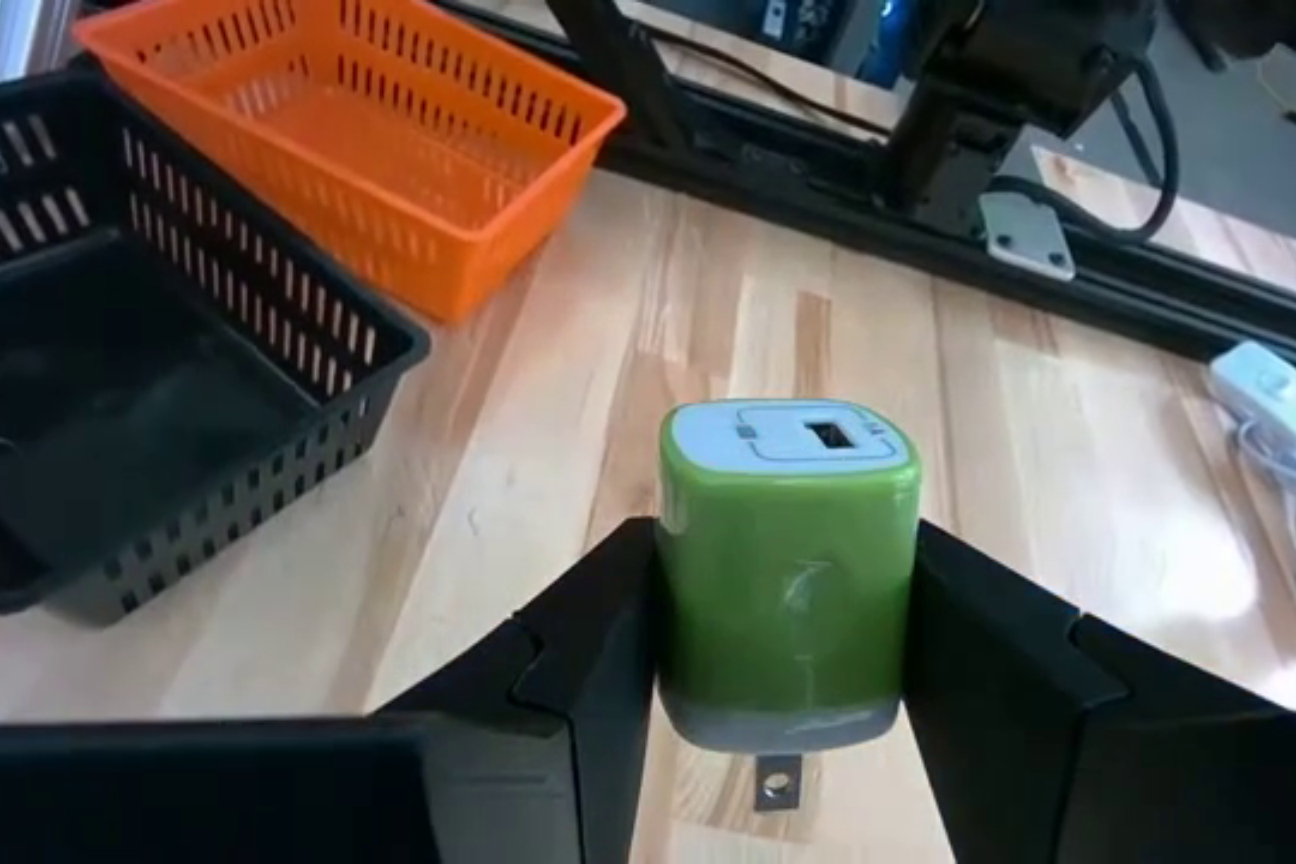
Question: What is the longest measurement of the green charger block seen at (790, 476) in centimetres? No need to be exact.
Answer: Approx. 4cm.

Question: Not the length, the width: how wide is the green charger block seen at (790, 476) in centimetres? No need to be exact.
Answer: Approx. 3cm.

Question: What is the distance between the camera and the green charger block seen at (790, 476) in centimetres? No need to be exact.
Answer: Approx. 8cm.

